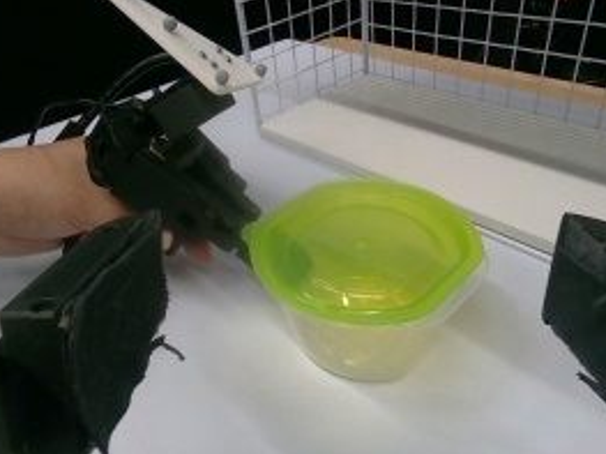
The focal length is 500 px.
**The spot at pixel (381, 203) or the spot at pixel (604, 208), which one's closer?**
Weighing the spot at pixel (604, 208) against the spot at pixel (381, 203) for camera distance, the nearer is the spot at pixel (381, 203).

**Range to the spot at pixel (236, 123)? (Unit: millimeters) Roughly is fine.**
The camera is separated from the spot at pixel (236, 123) by 505 millimetres.

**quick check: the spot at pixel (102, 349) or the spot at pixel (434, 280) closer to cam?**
In the comparison between the spot at pixel (102, 349) and the spot at pixel (434, 280), the closer to the camera is the spot at pixel (102, 349).

